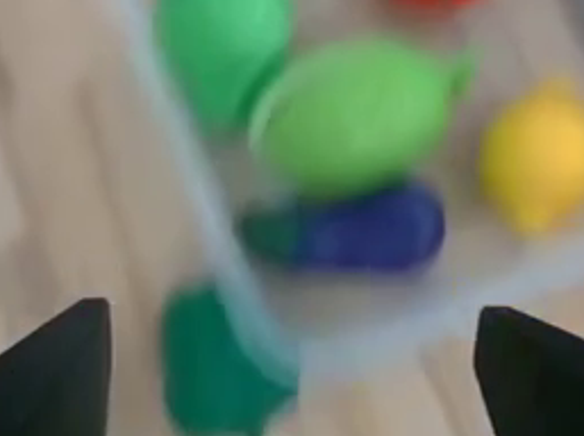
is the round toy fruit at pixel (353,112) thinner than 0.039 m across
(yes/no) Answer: No.
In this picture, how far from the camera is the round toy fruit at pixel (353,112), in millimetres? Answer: ~246 mm.
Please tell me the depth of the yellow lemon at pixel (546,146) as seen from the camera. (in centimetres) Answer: ~25.6 cm.
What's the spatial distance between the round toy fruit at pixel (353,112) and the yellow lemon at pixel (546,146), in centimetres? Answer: ~7.1 cm.
